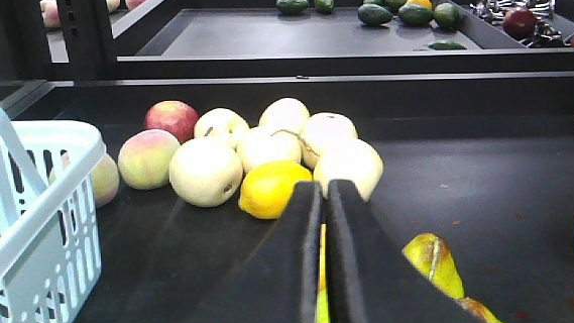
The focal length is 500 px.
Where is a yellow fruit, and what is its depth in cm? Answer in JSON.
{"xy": [267, 186], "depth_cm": 56.5}
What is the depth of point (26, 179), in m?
0.361
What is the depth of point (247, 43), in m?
1.245
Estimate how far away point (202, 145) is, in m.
0.602
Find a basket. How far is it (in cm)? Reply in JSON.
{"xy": [50, 256], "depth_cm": 39.5}
